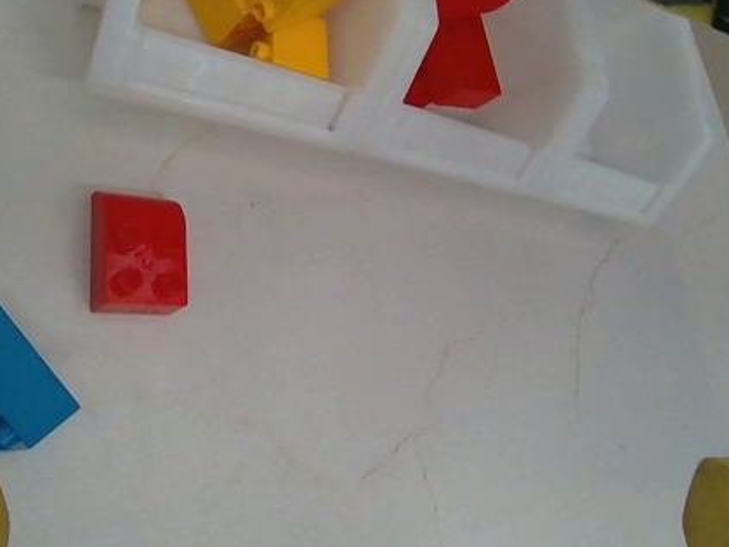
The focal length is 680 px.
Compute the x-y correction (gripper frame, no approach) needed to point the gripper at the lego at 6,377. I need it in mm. 100 mm to the left, 53 mm down
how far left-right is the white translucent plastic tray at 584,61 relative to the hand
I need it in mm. 126 mm to the right
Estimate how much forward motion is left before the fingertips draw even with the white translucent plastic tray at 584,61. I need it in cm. 28.9 cm
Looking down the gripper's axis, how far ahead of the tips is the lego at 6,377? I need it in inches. 3.8 in
